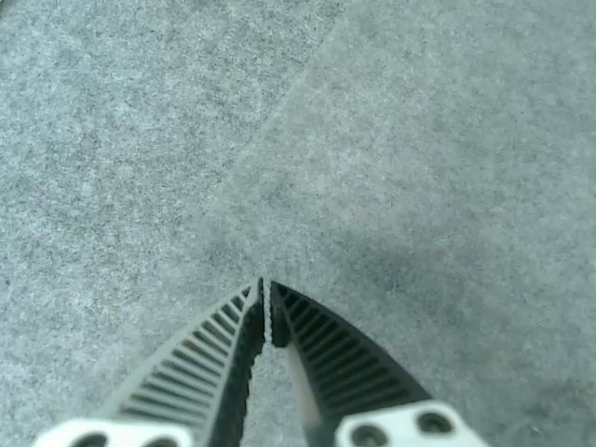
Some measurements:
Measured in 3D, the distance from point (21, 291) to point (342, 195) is 17 cm.
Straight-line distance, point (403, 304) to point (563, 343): 8 cm.
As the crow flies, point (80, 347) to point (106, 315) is 2 cm.
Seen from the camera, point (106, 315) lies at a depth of 21 cm.
